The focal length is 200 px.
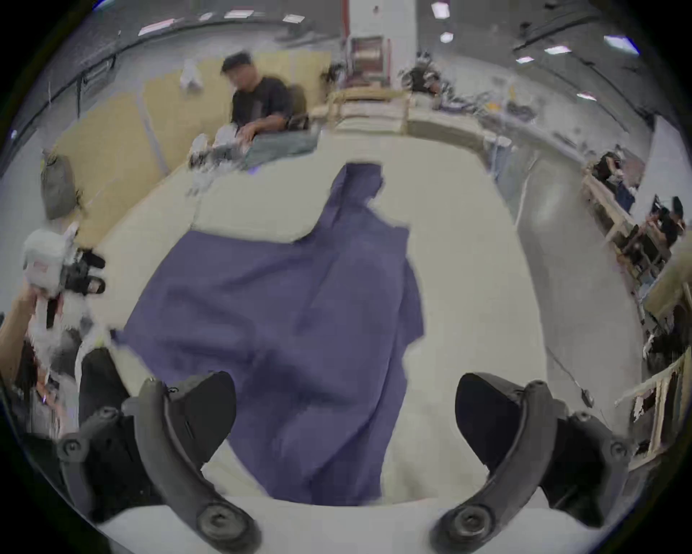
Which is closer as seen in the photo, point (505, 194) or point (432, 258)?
point (432, 258)

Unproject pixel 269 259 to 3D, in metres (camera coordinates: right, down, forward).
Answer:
(-0.146, -0.035, 0.371)

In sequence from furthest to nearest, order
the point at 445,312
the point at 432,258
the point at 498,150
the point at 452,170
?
the point at 498,150
the point at 452,170
the point at 432,258
the point at 445,312

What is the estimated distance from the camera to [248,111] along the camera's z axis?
105.2 cm

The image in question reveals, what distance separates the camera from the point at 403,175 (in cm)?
58.3

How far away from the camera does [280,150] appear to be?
2.374 feet

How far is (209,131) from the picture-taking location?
1341mm

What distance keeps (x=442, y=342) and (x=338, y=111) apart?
1652 mm

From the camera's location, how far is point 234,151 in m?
0.778

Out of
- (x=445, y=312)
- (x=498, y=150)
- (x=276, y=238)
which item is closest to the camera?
(x=445, y=312)

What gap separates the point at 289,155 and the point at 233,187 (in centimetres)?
27.8

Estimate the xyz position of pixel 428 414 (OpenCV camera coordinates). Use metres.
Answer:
(0.102, 0.168, 0.203)

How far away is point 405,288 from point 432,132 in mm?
1595

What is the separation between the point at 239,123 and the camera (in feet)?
3.722

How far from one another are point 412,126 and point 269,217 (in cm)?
149.8

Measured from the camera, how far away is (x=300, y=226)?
447 millimetres

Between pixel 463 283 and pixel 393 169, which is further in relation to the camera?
pixel 393 169

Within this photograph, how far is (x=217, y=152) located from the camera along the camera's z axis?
0.774 m

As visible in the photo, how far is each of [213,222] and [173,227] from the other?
0.226 metres

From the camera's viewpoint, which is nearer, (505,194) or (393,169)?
(393,169)

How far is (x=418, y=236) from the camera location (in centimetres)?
39.8

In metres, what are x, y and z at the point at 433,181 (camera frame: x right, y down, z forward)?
(0.270, -0.298, 0.554)

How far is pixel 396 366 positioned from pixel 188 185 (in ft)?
4.165
